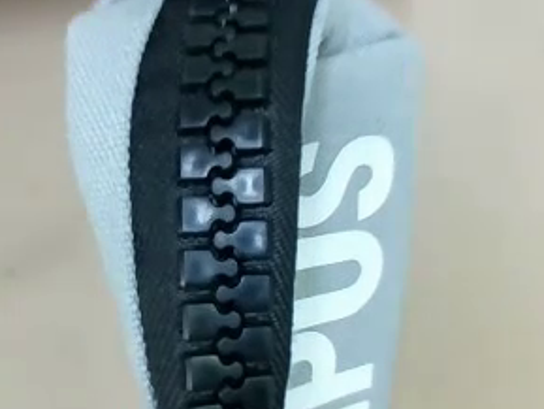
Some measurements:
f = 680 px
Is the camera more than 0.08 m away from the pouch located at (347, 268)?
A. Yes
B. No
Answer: A.
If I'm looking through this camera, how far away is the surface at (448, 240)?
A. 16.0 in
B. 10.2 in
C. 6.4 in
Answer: A.
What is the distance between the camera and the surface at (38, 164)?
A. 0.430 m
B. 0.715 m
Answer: A.
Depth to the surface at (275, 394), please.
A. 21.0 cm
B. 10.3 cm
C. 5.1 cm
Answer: B.
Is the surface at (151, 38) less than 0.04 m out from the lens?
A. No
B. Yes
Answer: A.
